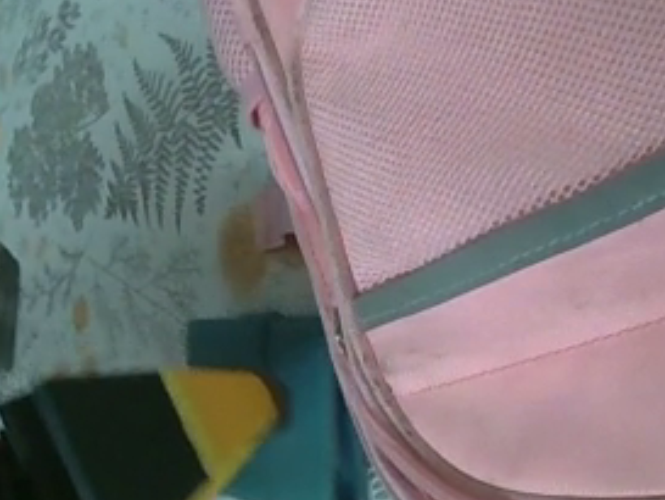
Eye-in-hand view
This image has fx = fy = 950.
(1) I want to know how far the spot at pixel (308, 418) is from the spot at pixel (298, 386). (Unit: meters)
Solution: ~0.013 m
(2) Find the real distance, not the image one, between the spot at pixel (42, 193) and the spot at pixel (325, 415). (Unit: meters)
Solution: I'd say 0.322 m.
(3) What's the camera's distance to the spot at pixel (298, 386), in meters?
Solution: Around 0.369 m.
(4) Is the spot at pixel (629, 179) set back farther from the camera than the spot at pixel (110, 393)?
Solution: No
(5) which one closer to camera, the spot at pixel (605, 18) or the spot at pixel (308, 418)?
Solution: I'd say the spot at pixel (605, 18).
